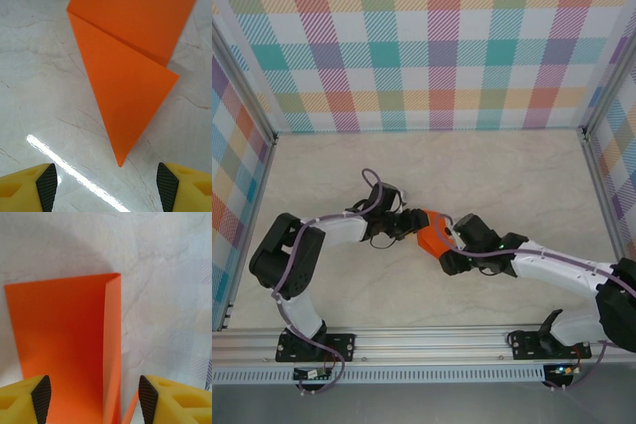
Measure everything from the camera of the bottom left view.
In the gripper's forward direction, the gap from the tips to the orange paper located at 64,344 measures 3.0 cm.
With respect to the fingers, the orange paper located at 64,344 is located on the left.
